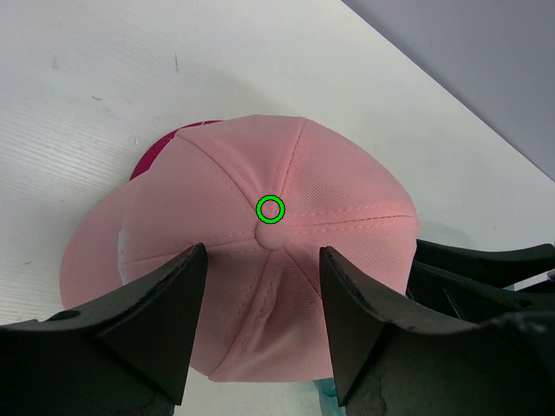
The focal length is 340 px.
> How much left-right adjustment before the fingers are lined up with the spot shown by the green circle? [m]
Right by 0.002 m
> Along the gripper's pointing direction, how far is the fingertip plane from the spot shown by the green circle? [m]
Around 0.017 m
